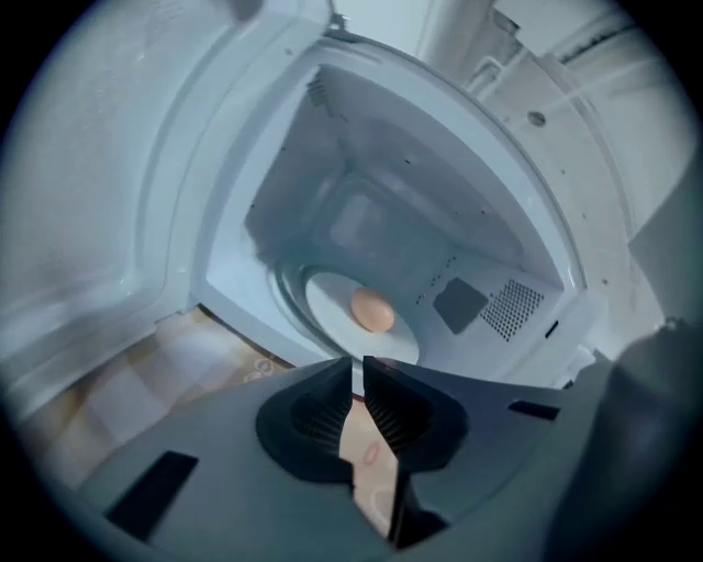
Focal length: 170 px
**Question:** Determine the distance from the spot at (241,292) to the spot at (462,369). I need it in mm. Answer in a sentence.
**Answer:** Going straight from the spot at (241,292) to the spot at (462,369) covers 246 mm.

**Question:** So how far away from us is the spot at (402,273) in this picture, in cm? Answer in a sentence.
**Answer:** The spot at (402,273) sits 36.1 cm from the camera.

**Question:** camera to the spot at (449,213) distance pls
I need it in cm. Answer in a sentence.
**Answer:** The spot at (449,213) appears at a camera distance of 22.2 cm.

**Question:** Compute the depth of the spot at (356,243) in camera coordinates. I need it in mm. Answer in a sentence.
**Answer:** From the viewpoint of this photo, the spot at (356,243) is 347 mm away.

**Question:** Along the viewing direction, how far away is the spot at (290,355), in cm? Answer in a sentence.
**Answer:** Relative to the camera, the spot at (290,355) sits at a depth of 12.3 cm.

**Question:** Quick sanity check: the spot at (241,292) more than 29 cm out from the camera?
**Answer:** no

